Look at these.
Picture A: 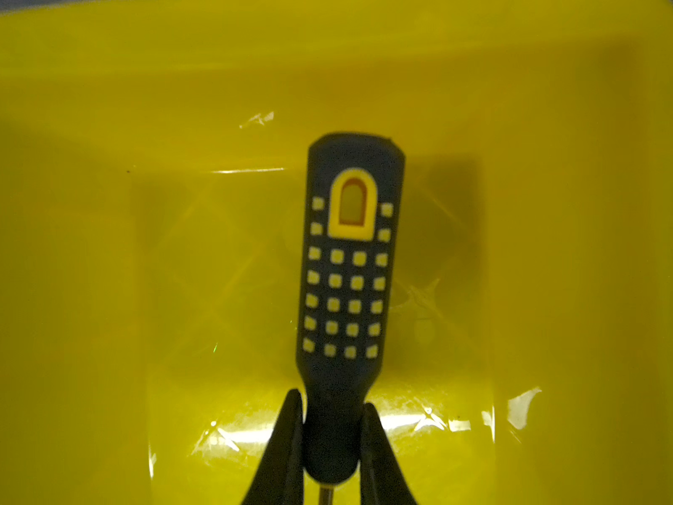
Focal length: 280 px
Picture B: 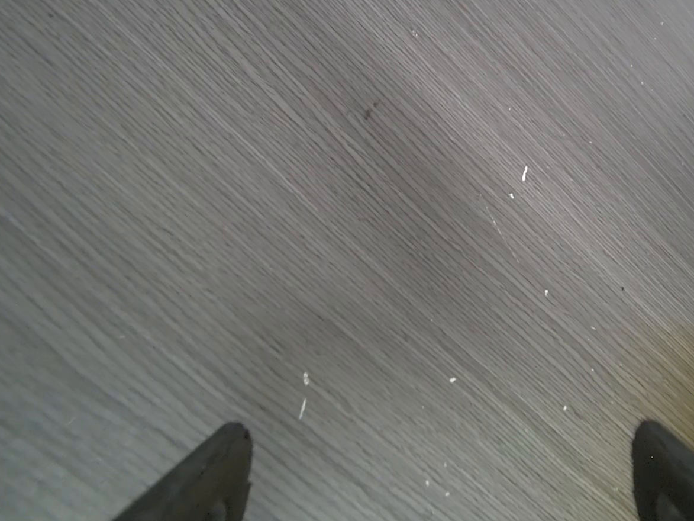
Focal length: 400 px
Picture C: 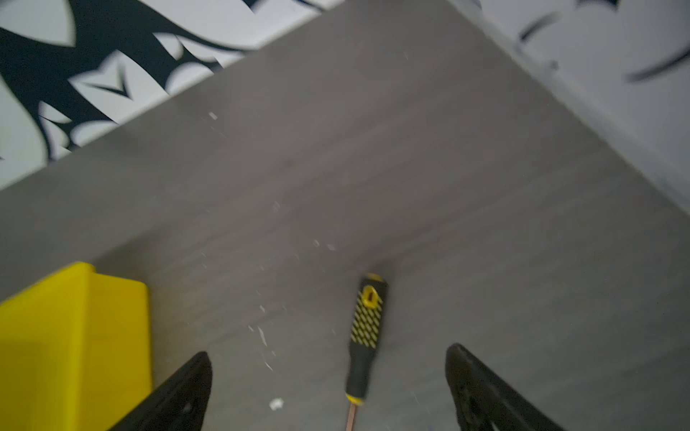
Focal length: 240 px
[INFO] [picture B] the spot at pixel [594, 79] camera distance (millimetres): 252
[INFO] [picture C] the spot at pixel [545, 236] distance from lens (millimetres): 215
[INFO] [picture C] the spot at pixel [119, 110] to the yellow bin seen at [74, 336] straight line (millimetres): 447
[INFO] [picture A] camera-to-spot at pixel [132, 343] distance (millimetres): 123
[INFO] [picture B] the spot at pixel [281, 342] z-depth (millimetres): 179
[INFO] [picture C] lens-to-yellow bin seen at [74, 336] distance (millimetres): 209
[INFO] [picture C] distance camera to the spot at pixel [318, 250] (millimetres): 266
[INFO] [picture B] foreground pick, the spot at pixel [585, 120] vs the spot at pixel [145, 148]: spot at pixel [145, 148]
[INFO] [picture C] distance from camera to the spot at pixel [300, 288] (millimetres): 255
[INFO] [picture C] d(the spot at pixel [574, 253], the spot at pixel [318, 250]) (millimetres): 230
